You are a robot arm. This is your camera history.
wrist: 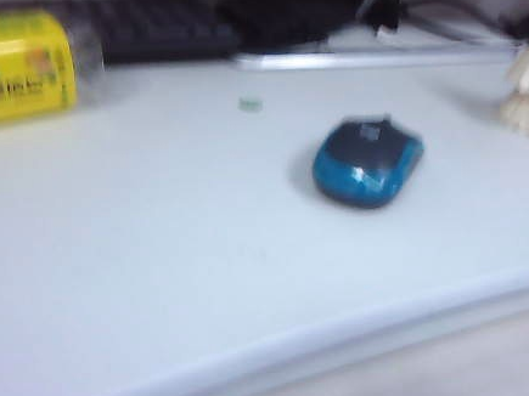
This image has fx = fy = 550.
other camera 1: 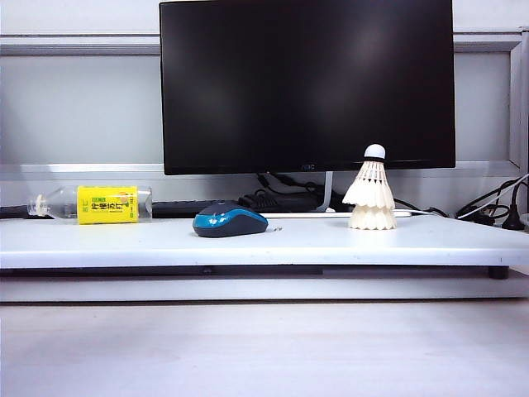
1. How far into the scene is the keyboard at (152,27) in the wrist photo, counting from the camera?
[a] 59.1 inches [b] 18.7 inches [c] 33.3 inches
b
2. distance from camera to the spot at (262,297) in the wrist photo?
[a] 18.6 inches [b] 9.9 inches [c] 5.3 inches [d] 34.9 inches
b
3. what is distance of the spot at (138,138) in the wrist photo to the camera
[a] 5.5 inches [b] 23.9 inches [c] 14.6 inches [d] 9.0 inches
c
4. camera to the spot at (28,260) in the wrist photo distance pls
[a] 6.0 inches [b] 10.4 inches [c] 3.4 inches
b
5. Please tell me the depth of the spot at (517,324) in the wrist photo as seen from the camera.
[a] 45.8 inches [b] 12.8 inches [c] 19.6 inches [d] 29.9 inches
b
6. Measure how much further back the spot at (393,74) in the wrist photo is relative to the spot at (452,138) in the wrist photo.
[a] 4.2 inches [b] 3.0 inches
a
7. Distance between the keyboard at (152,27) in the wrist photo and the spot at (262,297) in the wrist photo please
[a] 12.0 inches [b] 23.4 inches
a
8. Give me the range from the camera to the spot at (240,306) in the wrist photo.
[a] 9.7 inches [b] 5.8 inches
a
